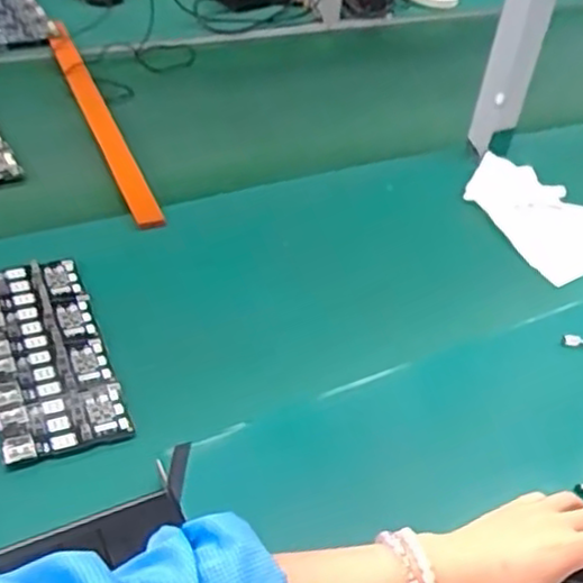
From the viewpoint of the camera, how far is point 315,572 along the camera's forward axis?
449 millimetres

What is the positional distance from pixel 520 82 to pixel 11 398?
67.7 cm

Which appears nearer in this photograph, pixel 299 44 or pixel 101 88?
pixel 101 88

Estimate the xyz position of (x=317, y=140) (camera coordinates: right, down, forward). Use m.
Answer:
(0.038, -0.208, 1.062)

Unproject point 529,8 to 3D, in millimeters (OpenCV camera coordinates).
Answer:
(273, -322, 866)

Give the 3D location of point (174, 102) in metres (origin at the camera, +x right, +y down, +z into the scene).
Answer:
(-0.160, -0.258, 1.069)

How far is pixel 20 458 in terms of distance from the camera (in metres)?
0.578

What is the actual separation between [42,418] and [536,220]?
0.590 meters

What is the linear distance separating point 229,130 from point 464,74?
0.409 m

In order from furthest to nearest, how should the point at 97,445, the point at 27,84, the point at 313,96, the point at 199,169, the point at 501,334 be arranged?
the point at 313,96
the point at 27,84
the point at 199,169
the point at 501,334
the point at 97,445

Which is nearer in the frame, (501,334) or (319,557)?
(319,557)

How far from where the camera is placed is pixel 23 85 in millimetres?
1023

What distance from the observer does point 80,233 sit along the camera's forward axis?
80.1 cm

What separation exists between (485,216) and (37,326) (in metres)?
0.513

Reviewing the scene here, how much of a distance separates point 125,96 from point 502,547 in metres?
0.809

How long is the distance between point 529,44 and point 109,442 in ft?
2.174

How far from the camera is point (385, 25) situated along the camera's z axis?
1302 millimetres

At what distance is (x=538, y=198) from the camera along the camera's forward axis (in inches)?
35.49

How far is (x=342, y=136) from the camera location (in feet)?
3.563

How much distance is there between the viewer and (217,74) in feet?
3.708

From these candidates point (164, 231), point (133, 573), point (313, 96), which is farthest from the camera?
point (313, 96)

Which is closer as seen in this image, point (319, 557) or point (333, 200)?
point (319, 557)

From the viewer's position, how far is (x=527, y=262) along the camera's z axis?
2.700ft
